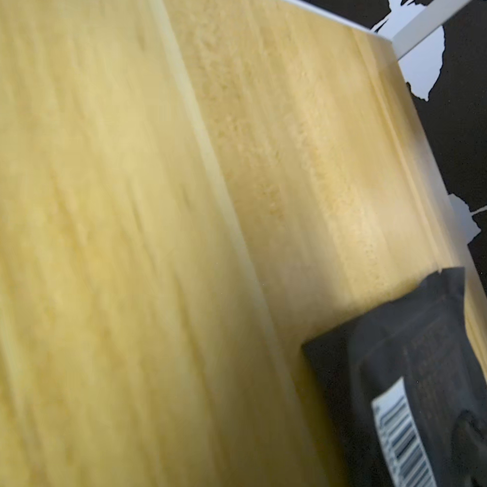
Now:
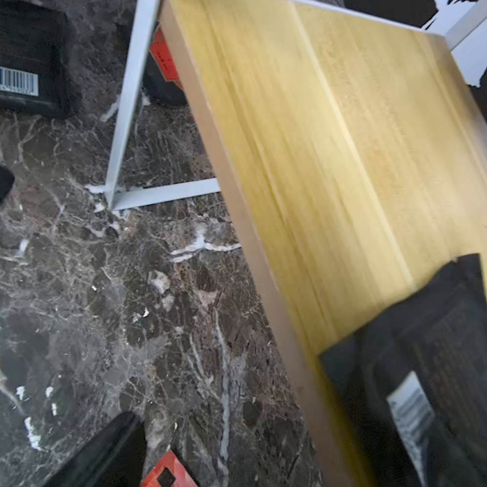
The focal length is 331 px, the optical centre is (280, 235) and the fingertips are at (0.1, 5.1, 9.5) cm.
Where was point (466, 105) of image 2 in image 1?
[411, 132]
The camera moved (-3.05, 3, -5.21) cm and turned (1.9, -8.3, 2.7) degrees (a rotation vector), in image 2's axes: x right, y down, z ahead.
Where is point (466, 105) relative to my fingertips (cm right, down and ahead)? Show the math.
Match in image 1: (411, 132)
Lens distortion: small, but non-square pixels can throw off triangulation
Depth by eye ≈ 20.8 cm
Right of the camera ≈ 11.7 cm
Down from the camera ≈ -7.6 cm
From the fingertips = (right, down, depth) - fingertips = (11.7, -7.6, 20.8) - (0.1, 5.1, 9.5) = (11.6, -12.7, 11.3) cm
Between the fingers? no
